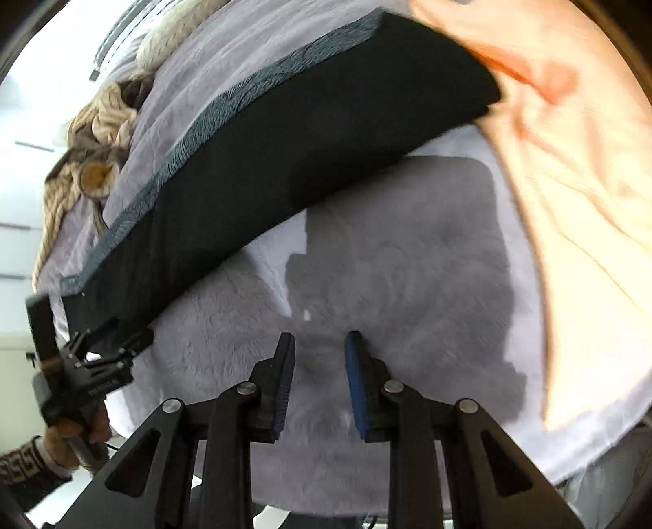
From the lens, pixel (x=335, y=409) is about 10.6 cm away.
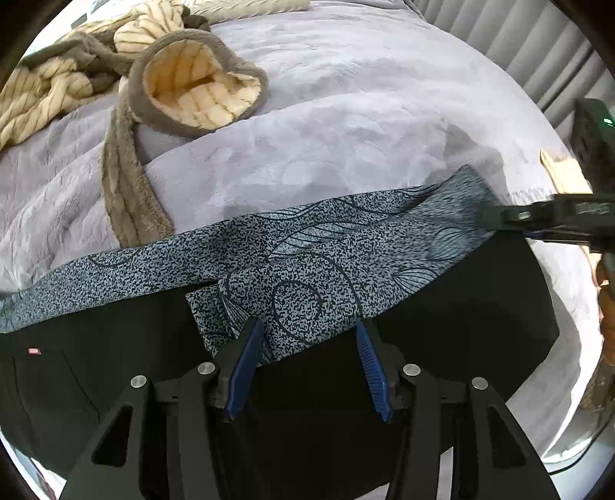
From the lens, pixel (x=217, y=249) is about 11.9 cm away.
